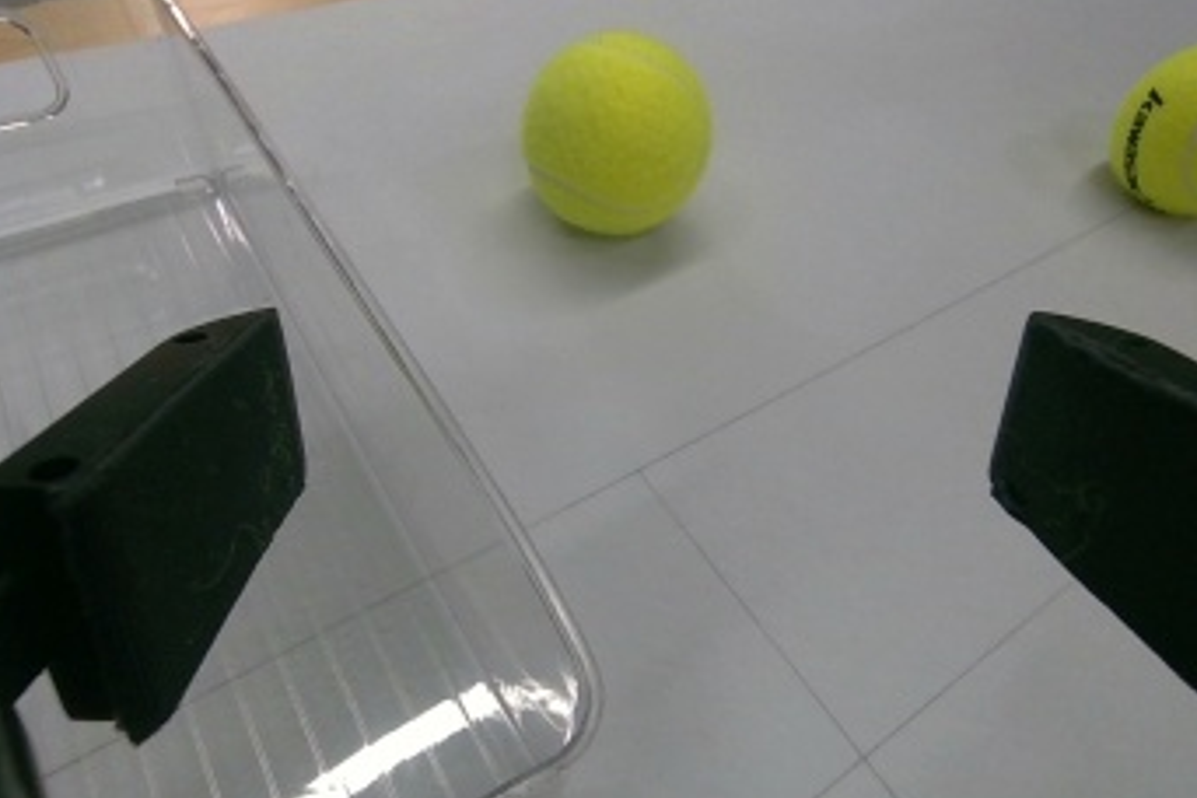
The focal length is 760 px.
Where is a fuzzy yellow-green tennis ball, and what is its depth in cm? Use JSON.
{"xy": [617, 124], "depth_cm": 23.4}
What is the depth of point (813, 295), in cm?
27.0
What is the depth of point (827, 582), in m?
0.203
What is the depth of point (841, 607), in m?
0.199
